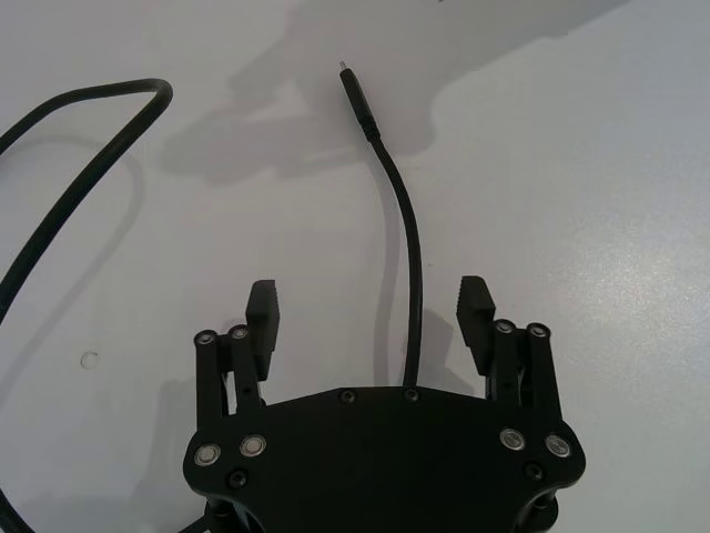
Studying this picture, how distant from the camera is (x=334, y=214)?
23.0 centimetres

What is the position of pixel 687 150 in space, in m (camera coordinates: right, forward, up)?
(0.184, 0.238, 0.065)

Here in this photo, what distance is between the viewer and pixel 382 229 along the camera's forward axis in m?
0.23

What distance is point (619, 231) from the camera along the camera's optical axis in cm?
22.4

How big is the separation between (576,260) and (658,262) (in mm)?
42

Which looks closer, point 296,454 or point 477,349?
point 296,454

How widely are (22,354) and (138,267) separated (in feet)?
0.22

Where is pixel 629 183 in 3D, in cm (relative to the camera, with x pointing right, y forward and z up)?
(14.8, 23.2, 4.5)

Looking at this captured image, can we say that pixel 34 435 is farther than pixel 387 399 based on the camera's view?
Yes

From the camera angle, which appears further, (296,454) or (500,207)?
(500,207)

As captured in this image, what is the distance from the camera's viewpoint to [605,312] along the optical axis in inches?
8.30

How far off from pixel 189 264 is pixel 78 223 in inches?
2.67

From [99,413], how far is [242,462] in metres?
0.14

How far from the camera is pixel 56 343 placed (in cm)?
21.4

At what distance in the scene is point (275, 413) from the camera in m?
0.11

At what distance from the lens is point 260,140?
0.24m

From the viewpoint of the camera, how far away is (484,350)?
15.3 cm
